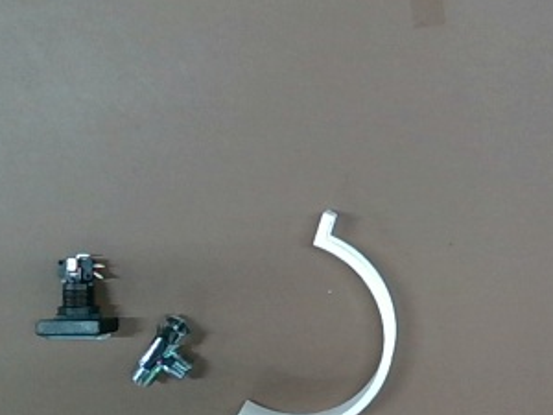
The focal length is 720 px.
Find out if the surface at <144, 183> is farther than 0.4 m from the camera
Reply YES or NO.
YES.
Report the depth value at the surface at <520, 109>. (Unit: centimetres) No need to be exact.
50 cm.
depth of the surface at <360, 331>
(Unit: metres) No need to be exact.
0.55 m.
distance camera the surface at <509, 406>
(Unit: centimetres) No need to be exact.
53 cm.
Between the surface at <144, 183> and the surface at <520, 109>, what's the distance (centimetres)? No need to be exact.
29 cm.
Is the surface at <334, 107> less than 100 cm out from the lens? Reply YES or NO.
YES.
